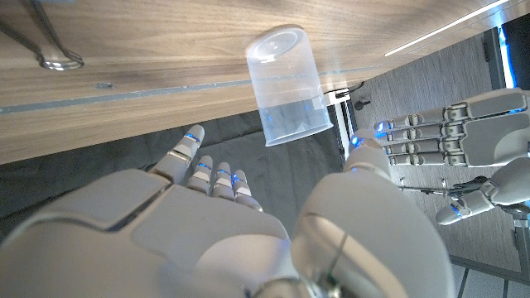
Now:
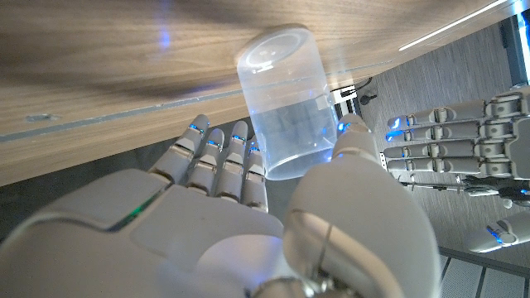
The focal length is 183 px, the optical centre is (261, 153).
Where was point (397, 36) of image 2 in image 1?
[381, 42]
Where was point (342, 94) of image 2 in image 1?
[336, 96]
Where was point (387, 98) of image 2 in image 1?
[379, 105]
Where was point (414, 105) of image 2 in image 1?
[405, 111]
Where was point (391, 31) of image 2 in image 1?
[375, 37]
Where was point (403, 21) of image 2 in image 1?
[384, 29]
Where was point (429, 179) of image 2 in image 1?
[417, 183]
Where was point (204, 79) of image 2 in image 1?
[225, 66]
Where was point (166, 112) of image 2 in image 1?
[187, 94]
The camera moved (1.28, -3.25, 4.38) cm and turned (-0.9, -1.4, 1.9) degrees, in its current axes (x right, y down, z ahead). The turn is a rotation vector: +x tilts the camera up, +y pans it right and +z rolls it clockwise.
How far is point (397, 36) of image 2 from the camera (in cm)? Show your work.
Match in image 1: (381, 42)
Lens distortion: small, but non-square pixels can throw off triangulation
Depth ≈ 24.8 cm
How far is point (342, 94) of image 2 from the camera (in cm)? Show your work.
Match in image 1: (336, 96)
Lens distortion: small
With the camera's turn undone = (336, 96) rotated by (0.9, 1.4, -1.9) degrees = (340, 90)
Parallax in y = 90 − 94 = -4 px, too small to triangulate
Depth ≈ 67.5 cm
